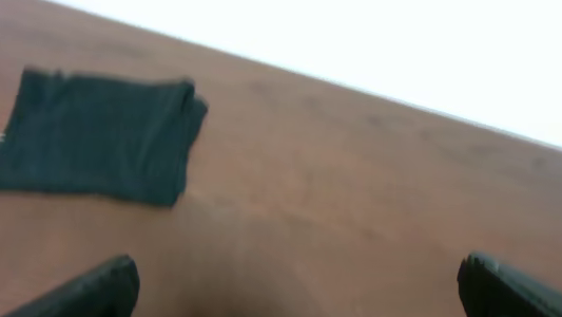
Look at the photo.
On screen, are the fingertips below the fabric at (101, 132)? Yes
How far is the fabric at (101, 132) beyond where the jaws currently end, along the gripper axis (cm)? 23.6 centimeters
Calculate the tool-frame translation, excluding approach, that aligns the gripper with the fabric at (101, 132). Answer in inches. Left by 7.6 inches; down by 2.3 inches
